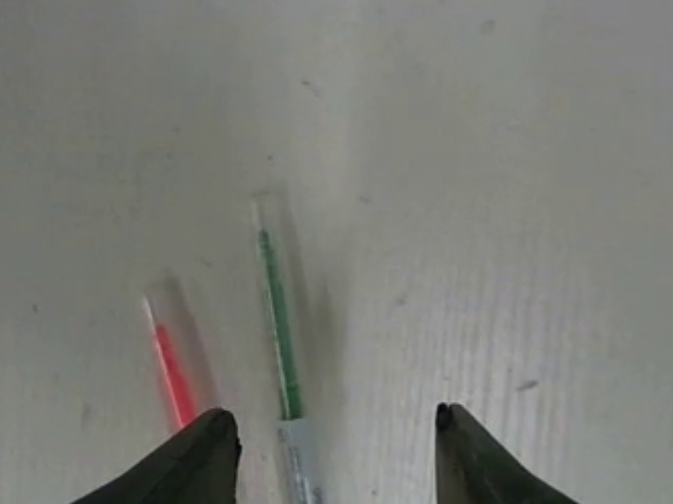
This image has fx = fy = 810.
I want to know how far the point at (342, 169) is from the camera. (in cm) 19.5 centimetres
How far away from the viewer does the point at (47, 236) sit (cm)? 18.9 centimetres
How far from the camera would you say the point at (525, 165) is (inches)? 7.8 inches
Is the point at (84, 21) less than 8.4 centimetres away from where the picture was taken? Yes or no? No
